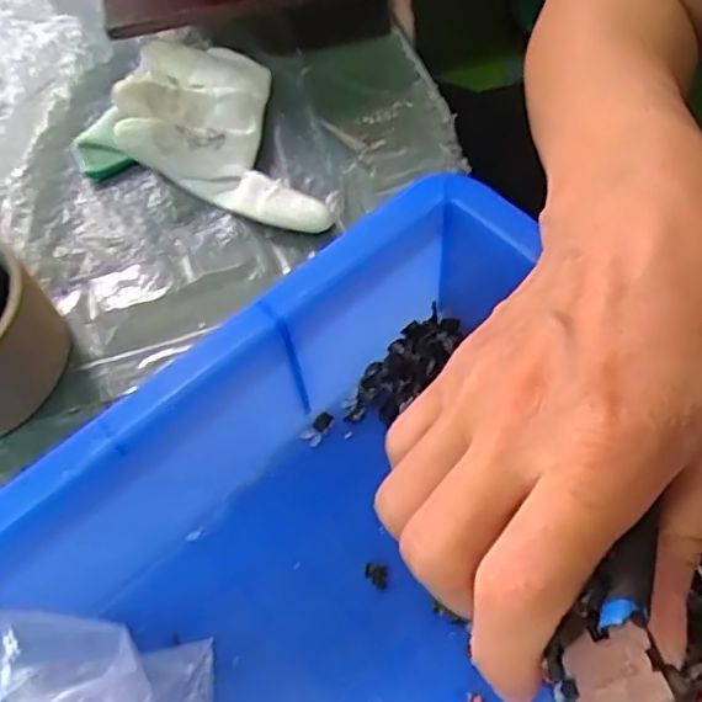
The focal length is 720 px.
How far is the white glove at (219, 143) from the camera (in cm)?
36.4
